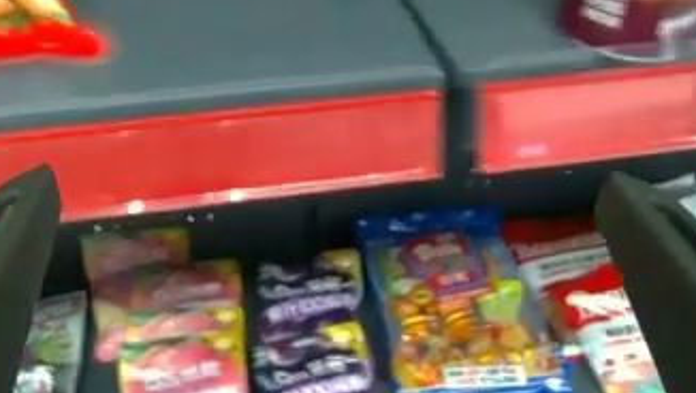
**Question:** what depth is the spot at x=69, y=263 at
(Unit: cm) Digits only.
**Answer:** 72.6

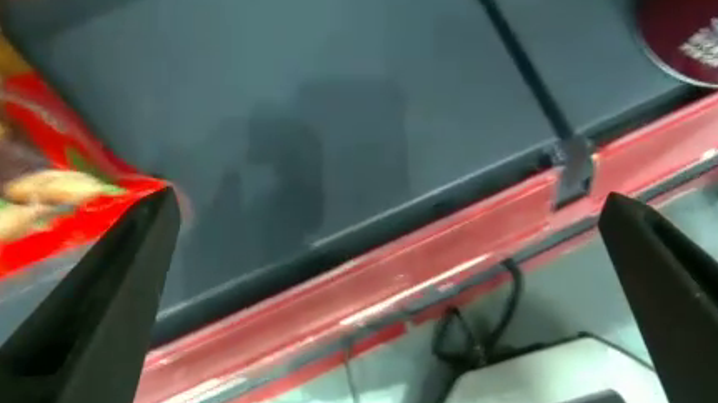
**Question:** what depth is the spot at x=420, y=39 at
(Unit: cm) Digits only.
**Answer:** 24.1

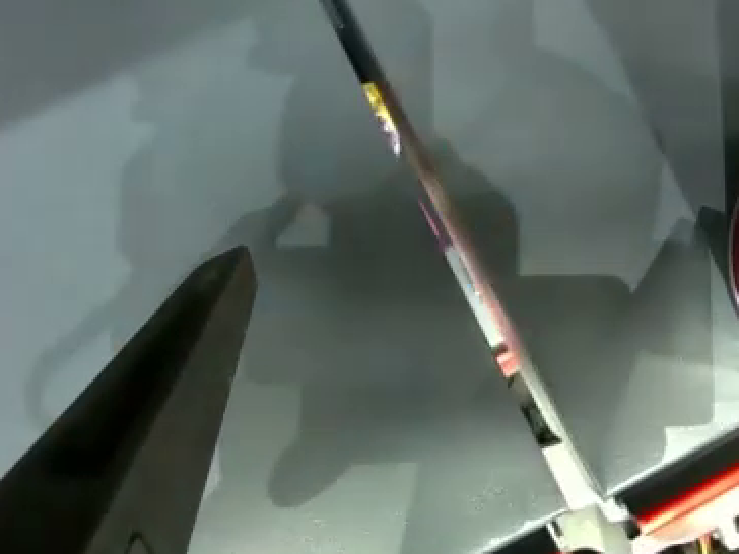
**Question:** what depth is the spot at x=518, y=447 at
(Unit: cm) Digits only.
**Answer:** 15.2

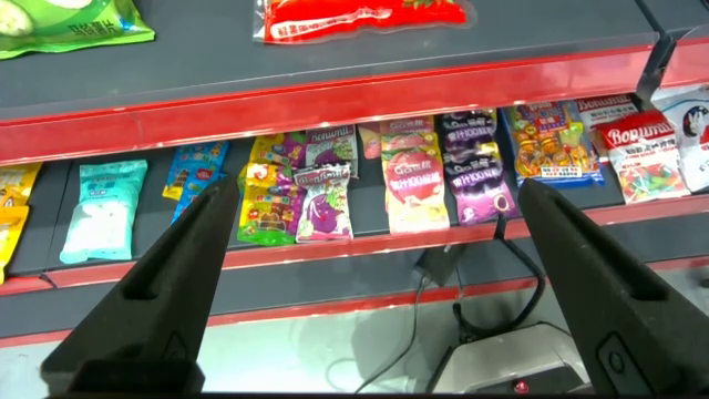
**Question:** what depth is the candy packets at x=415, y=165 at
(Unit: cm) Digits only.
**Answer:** 68.8

